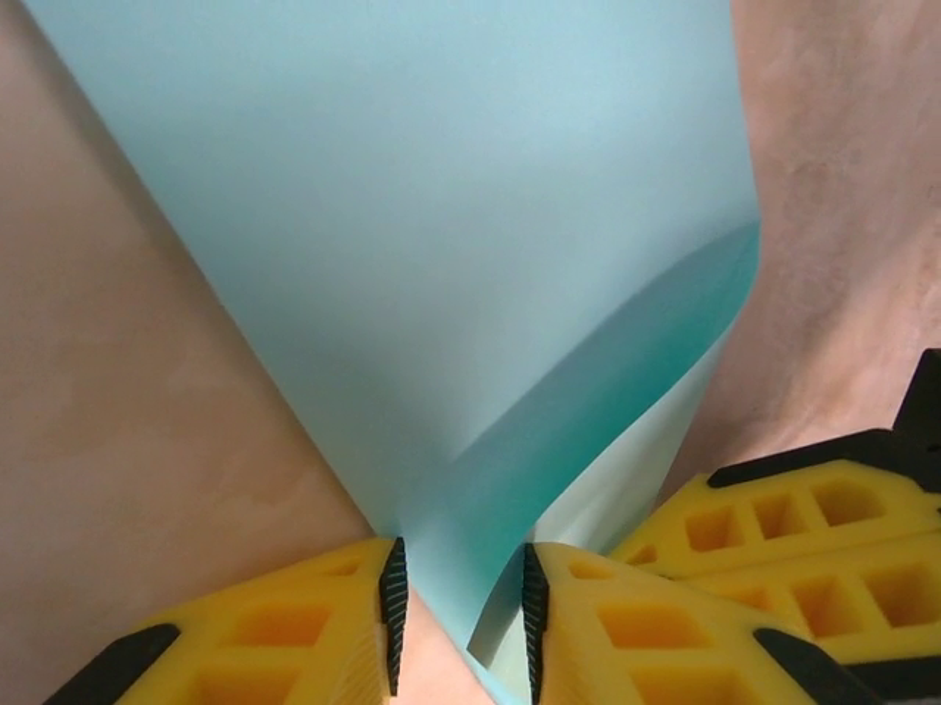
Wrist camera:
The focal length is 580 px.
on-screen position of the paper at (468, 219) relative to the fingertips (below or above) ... Above.
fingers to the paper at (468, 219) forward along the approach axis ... 19 mm.
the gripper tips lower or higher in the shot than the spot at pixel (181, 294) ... Lower.
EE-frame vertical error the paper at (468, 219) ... Up 52 mm.
